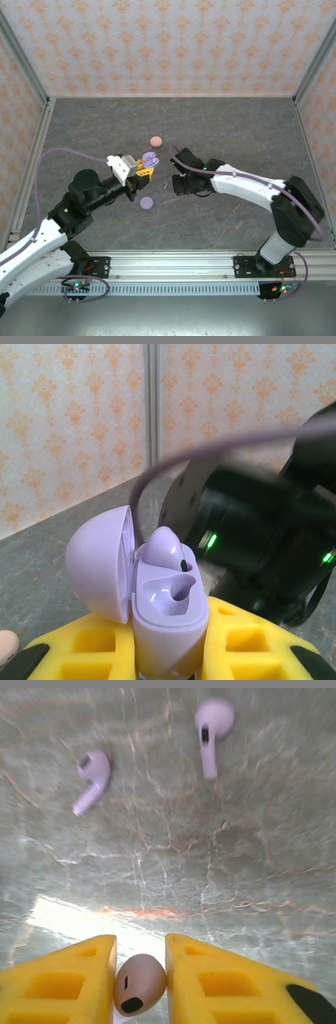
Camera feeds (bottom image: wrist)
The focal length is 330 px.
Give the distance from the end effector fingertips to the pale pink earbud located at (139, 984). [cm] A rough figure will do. 1
